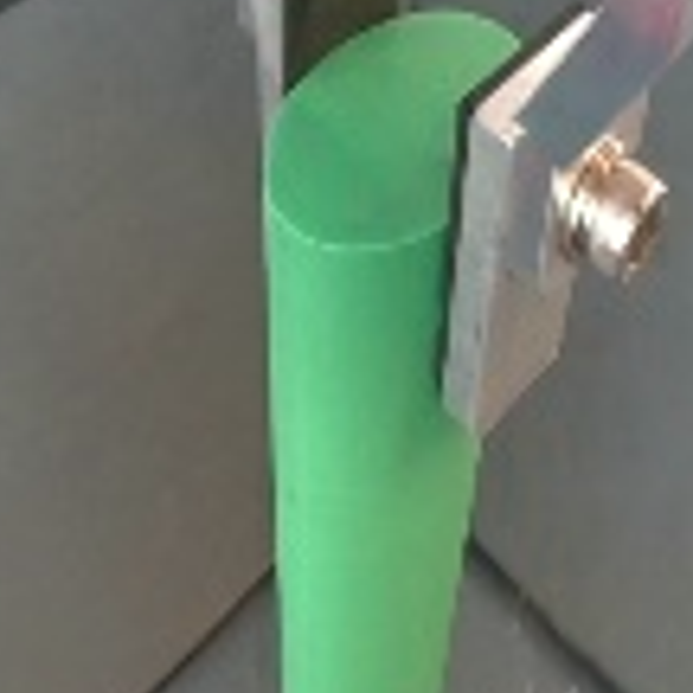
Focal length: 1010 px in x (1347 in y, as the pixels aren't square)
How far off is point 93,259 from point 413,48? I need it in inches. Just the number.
11.5

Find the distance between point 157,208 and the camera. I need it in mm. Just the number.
431

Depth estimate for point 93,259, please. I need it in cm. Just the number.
41.6

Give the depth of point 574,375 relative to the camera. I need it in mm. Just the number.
443

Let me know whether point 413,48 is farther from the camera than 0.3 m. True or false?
False

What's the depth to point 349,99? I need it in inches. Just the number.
5.5

